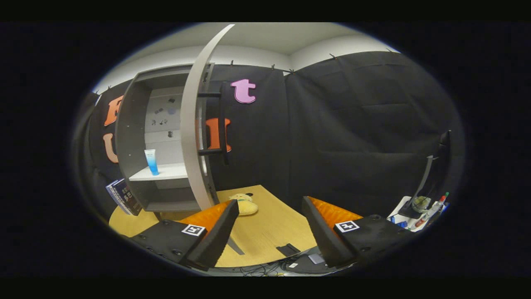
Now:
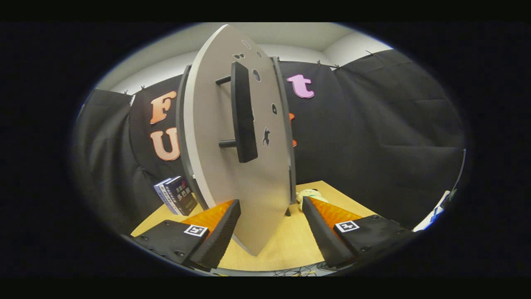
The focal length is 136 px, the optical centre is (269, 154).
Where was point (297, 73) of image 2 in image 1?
[243, 77]
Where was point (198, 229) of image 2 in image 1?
on the gripper
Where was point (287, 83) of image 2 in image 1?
[228, 88]
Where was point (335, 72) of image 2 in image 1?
[287, 76]
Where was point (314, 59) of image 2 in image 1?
[270, 63]
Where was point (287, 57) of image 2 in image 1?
[244, 61]
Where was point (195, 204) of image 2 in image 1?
[140, 205]
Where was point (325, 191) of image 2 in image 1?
[259, 196]
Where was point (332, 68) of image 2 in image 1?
[285, 72]
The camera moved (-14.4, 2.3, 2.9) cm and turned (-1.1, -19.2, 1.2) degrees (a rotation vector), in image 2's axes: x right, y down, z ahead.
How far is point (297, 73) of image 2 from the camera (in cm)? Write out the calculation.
Match in image 1: (243, 77)
Lens distortion: too large to triangulate
Estimated depth: about 89.1 cm
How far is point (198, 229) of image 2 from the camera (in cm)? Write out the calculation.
Match in image 1: it moves with the camera, so can't triangulate
Estimated depth: about 7.5 cm
